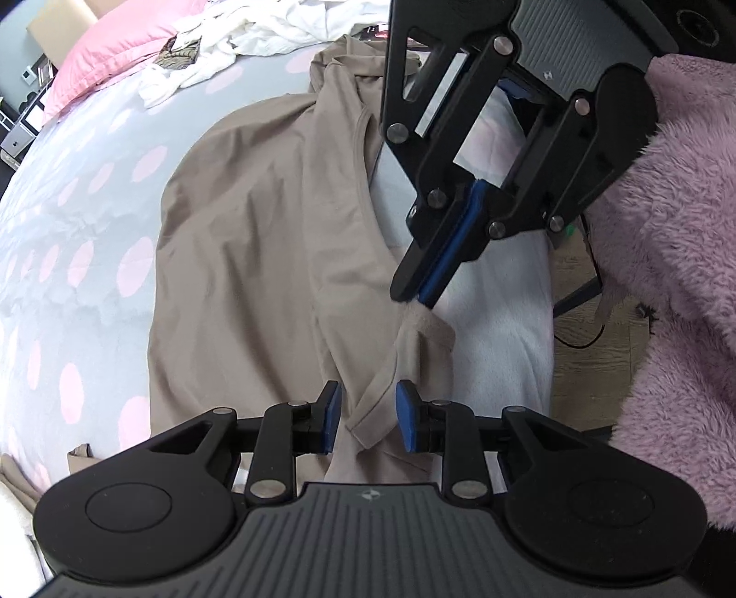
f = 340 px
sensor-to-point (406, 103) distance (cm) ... 10
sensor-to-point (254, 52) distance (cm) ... 42
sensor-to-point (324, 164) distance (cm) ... 28
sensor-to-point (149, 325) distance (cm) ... 29
